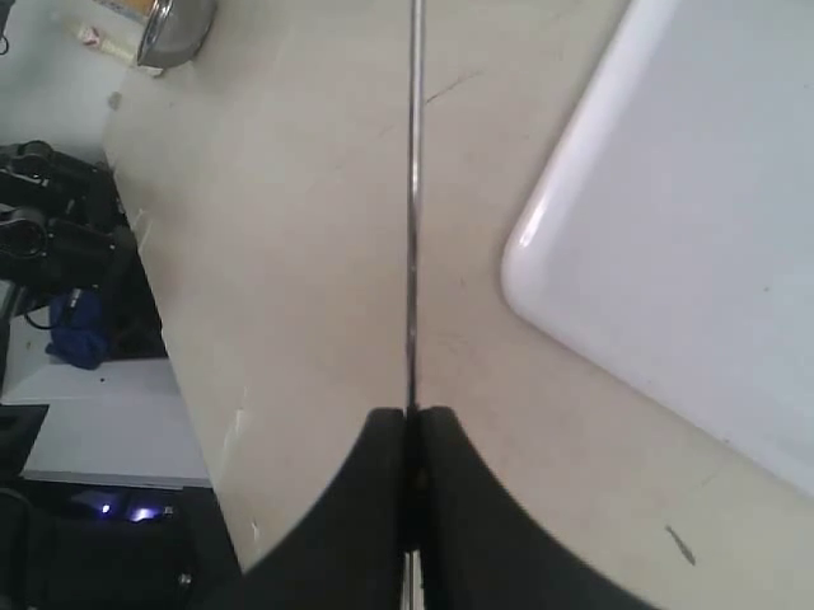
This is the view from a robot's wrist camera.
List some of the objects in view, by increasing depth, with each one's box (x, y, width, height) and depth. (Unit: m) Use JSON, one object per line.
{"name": "white plastic tray", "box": [502, 0, 312, 493], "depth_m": 0.245}
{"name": "metal pot", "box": [137, 0, 80, 69], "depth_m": 1.114}
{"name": "blue cloth", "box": [46, 291, 65, 79], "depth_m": 1.205}

